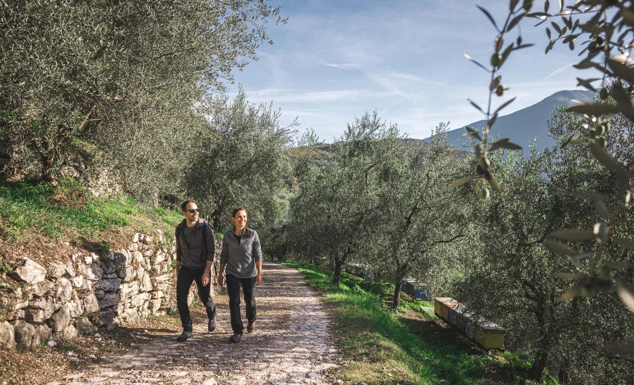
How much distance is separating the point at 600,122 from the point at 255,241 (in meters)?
5.67

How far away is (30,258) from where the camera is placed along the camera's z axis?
5039 mm

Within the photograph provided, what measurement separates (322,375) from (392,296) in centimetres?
2160

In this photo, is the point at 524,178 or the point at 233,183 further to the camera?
the point at 233,183

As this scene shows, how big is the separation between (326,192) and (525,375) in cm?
1210

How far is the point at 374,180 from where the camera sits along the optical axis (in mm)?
19969

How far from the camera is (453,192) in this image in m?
16.1

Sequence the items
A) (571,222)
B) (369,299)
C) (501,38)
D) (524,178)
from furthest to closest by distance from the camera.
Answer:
(369,299)
(524,178)
(571,222)
(501,38)

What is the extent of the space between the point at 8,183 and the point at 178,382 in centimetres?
556

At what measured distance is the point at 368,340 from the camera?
6953 mm

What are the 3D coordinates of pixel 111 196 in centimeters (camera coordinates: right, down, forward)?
(-480, 8, 833)

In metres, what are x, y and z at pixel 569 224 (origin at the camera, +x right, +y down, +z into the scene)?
(6.96, 0.88, 9.81)

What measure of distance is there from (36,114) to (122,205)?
2.87 m

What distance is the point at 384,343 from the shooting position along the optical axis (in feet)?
22.6

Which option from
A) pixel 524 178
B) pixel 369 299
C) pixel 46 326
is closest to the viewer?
pixel 46 326

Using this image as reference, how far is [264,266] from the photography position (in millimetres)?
29016

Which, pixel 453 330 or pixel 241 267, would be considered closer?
pixel 241 267

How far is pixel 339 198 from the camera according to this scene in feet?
63.0

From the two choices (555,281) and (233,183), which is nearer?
(555,281)

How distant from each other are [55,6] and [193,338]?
6129 mm

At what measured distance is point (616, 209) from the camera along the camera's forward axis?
1173 millimetres

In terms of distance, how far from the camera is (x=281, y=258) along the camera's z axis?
55875 millimetres

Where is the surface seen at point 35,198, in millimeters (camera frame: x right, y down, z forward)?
(-5300, 115, 6703)
